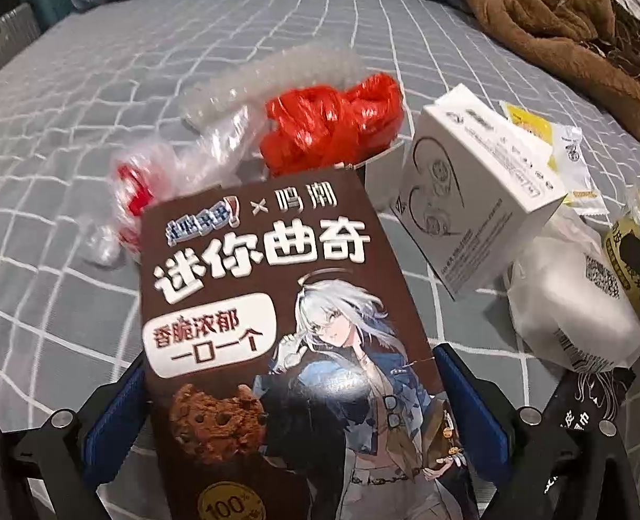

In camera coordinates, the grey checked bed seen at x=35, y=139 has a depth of 21 cm.
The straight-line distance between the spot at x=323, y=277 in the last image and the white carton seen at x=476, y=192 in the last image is 7 cm.
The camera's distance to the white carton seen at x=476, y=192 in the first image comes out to 12 cm.
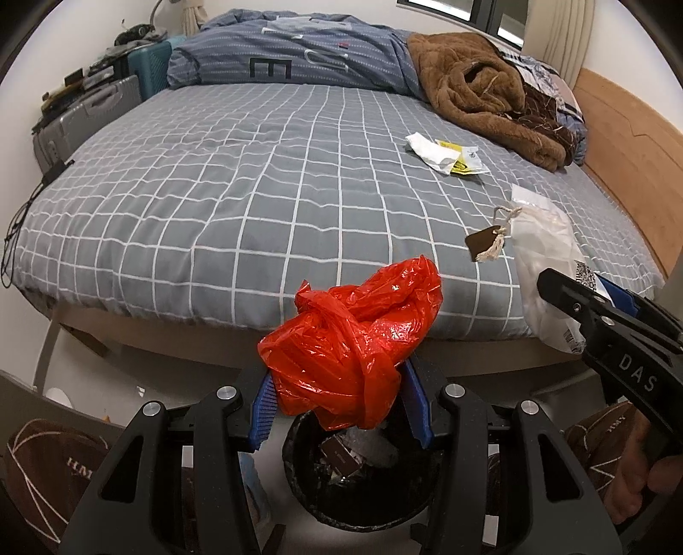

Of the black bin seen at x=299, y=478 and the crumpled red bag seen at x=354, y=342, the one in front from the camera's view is the crumpled red bag.
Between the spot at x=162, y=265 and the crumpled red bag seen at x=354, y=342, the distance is 24 cm.
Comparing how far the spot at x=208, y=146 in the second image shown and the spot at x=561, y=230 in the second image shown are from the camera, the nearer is the spot at x=561, y=230 in the second image shown.
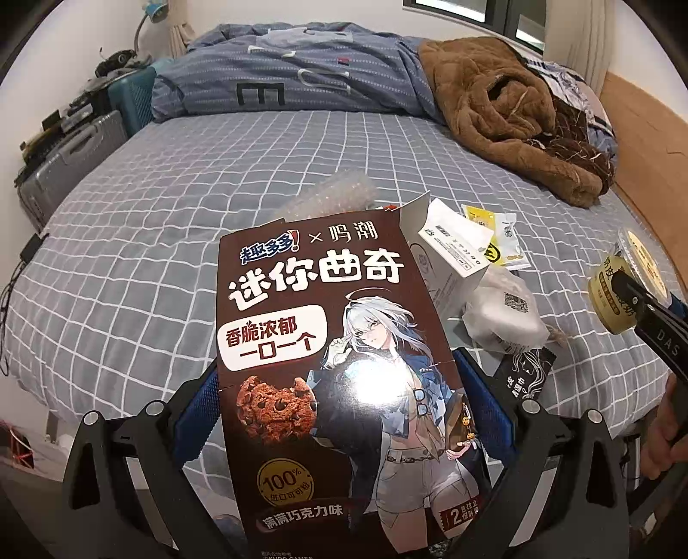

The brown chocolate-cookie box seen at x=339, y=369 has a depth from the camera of 9 cm.
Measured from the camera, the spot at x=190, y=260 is 28 cm away.
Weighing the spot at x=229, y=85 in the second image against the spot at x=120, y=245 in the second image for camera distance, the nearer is the spot at x=120, y=245 in the second image.
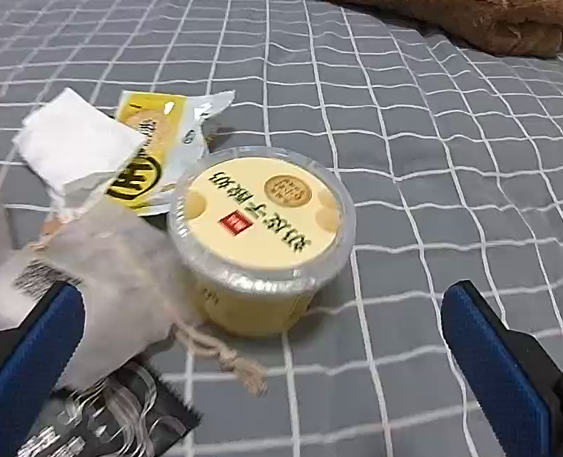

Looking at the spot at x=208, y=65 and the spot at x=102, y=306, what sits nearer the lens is the spot at x=102, y=306.
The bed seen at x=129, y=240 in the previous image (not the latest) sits 29 cm from the camera.
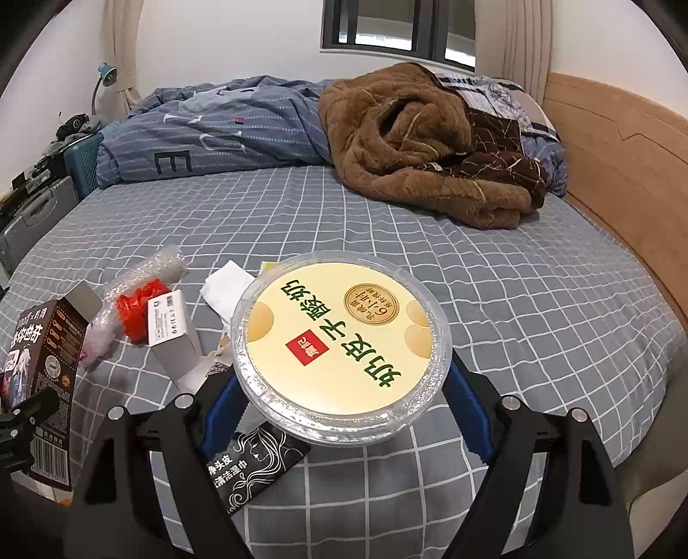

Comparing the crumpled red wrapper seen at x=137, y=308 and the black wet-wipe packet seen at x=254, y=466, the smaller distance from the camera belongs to the black wet-wipe packet.
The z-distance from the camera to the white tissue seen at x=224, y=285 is 30 cm.
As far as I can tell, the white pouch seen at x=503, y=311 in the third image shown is 21 cm from the camera.
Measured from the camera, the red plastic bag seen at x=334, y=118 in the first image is 15 cm away.
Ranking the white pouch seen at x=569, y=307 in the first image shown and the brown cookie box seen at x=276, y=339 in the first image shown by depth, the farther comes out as the white pouch.
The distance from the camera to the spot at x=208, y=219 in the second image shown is 25 cm.
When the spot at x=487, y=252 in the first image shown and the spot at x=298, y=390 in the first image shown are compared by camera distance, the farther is the spot at x=487, y=252 in the first image shown.
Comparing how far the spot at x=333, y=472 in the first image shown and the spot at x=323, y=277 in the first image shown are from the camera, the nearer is the spot at x=333, y=472 in the first image shown.
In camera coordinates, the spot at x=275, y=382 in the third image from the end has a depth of 9 cm.
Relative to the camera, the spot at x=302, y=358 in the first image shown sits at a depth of 9 cm.
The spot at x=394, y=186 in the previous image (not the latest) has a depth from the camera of 31 cm.
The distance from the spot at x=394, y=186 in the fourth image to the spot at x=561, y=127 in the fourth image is 22 cm.
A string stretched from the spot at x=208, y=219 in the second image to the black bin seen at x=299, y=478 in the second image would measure 39 cm.
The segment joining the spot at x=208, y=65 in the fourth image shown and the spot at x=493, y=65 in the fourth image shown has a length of 33 cm.
